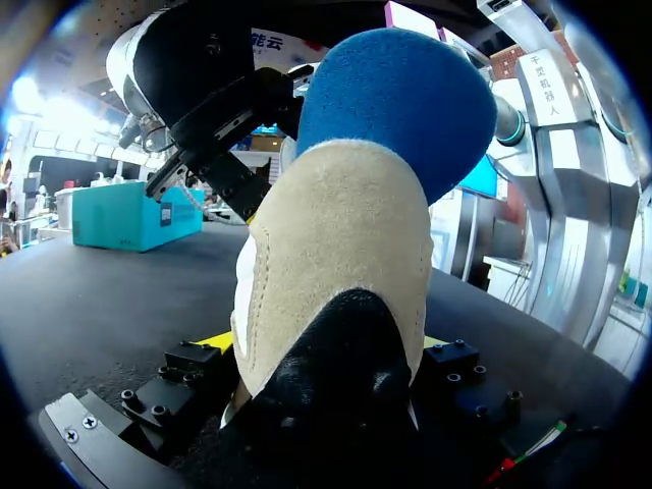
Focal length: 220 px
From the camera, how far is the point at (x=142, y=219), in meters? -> 0.305 meters
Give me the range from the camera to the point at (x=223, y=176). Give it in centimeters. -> 9.7 centimeters
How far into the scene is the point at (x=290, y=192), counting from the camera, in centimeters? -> 6.1 centimeters
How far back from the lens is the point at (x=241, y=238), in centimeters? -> 58.3 centimeters
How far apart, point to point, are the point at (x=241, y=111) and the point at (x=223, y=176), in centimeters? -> 4.6 centimeters
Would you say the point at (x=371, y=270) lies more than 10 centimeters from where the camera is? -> no
